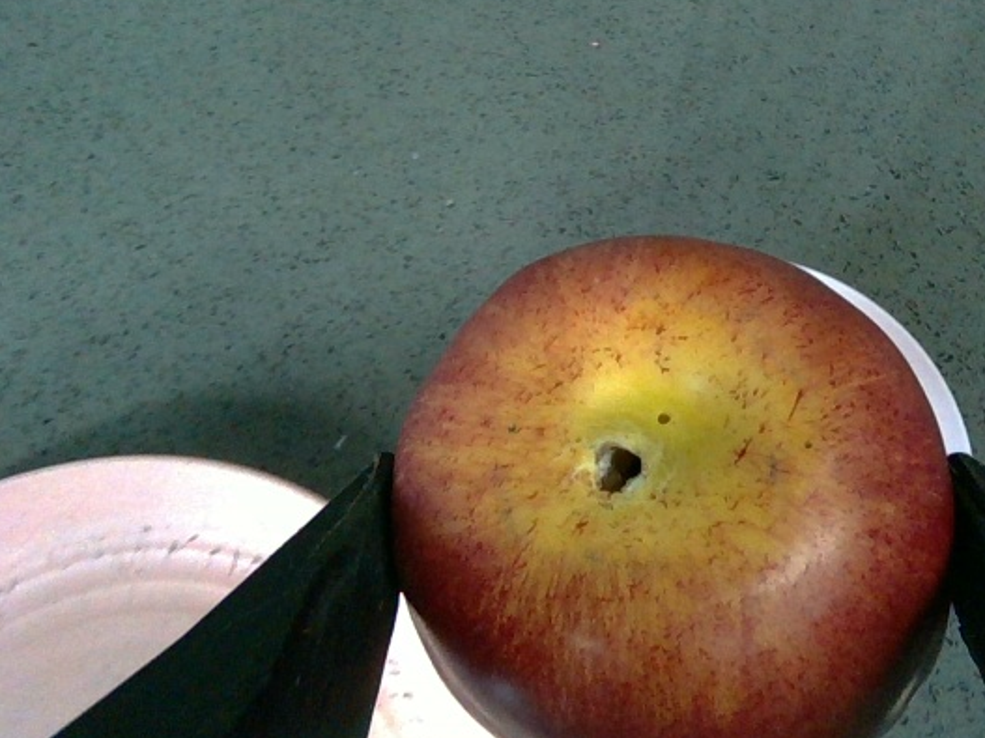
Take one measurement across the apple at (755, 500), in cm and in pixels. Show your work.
Actual size ≈ 6.7 cm
Endpoints: (393, 500), (952, 500)
Size in the image = 952 - 393 = 559 px
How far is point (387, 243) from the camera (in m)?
0.284
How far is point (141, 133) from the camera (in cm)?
30.7
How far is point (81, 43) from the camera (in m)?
0.331
